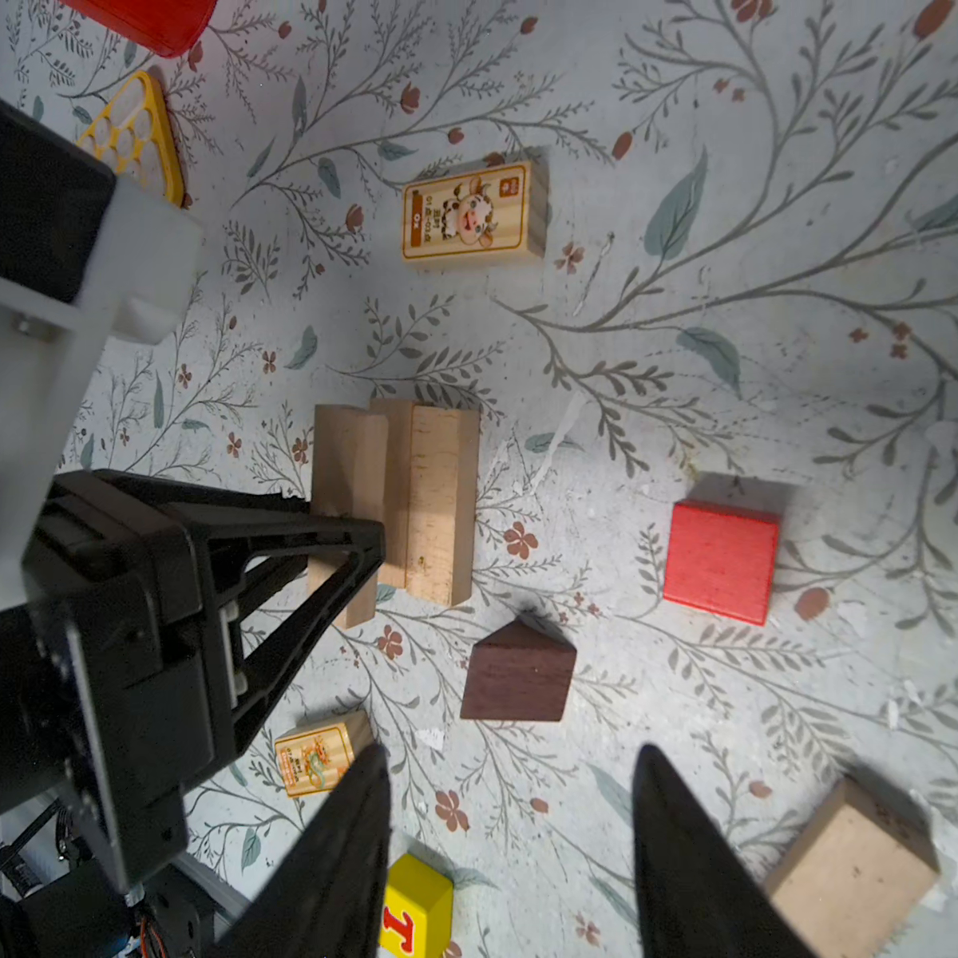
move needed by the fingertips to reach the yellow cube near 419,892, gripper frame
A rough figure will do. left: 4 centimeters, down: 17 centimeters, forward: 7 centimeters
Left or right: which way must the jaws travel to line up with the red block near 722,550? right
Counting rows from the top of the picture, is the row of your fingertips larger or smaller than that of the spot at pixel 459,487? larger
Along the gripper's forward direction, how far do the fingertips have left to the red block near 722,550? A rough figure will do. 7 centimeters
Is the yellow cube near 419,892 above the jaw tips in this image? no
